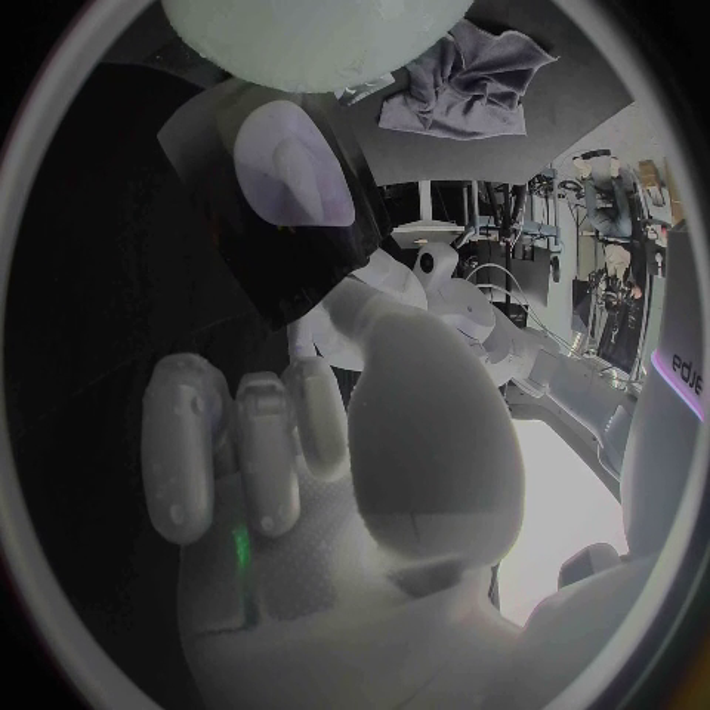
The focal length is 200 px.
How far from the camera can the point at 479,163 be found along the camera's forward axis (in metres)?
0.35

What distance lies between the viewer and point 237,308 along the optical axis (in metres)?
0.62

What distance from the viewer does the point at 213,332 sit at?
53.4 cm

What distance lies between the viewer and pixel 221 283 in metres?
0.54

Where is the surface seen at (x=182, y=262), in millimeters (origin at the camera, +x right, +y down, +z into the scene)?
(-448, -200, 402)

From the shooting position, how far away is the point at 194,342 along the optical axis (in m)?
0.47

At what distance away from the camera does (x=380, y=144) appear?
1.132 feet

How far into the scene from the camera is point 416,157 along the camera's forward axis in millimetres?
385

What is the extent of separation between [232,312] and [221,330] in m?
0.07

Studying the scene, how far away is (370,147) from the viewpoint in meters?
0.36

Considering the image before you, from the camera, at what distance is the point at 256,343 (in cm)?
72.3

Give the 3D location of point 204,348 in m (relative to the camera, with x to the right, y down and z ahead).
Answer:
(-0.435, -0.016, 0.507)

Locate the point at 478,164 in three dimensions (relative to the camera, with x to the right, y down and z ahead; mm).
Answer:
(337, -398, 364)
